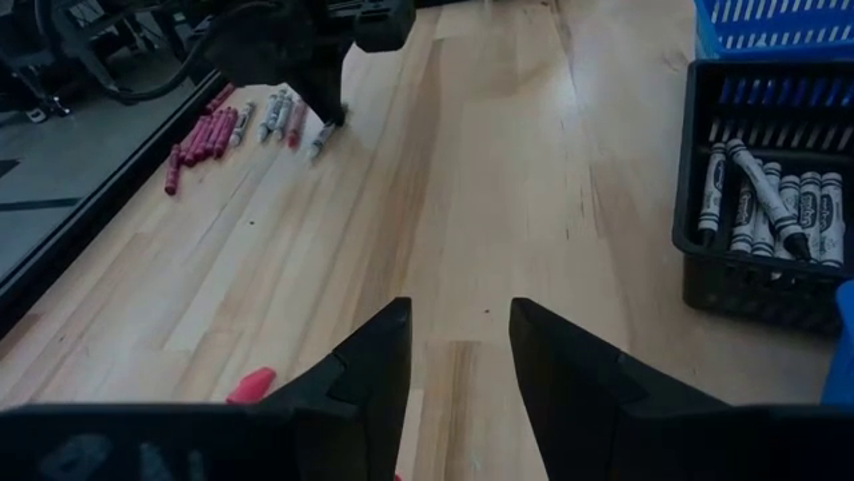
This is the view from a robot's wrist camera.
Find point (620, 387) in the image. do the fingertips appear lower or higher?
higher
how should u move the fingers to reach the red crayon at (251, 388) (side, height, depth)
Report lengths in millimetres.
left: 98, down: 84, forward: 79
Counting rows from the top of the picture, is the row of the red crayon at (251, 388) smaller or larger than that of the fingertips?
larger
